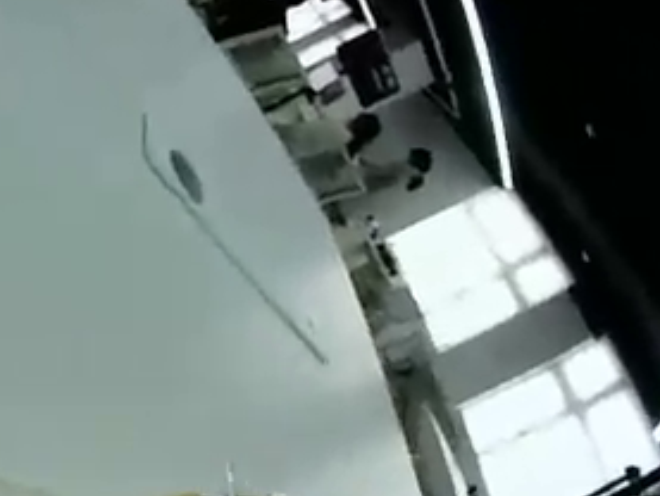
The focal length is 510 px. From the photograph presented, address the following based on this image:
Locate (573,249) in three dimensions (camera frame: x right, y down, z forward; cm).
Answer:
(277.1, -0.6, 523.5)

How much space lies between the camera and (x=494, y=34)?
4431mm

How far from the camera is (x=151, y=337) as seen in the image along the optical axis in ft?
0.68

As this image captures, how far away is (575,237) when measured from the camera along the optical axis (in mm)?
4836

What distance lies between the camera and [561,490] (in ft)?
13.41

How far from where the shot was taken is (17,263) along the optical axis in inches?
5.56

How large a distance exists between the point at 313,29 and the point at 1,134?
6.33 meters

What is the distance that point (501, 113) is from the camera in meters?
5.09

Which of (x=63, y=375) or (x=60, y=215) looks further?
(x=60, y=215)

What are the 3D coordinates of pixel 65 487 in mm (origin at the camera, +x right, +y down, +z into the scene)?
(-72, 69, 117)

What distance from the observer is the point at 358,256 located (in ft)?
16.78

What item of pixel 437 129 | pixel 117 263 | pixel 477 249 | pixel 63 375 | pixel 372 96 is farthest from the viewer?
pixel 437 129

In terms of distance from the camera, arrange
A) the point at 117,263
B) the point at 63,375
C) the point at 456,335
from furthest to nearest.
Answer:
the point at 456,335 → the point at 117,263 → the point at 63,375

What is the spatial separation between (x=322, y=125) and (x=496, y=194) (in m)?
3.70

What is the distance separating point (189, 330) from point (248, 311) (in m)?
0.11

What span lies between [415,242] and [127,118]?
587.1cm

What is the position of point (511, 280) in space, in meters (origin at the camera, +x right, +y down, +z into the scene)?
(2.074, 0.342, 5.473)

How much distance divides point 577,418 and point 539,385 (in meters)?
0.55

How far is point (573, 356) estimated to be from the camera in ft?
15.71

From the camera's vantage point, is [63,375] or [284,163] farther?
[284,163]

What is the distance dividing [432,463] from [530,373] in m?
3.21

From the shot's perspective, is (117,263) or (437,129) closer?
(117,263)

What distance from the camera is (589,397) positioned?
4509 millimetres
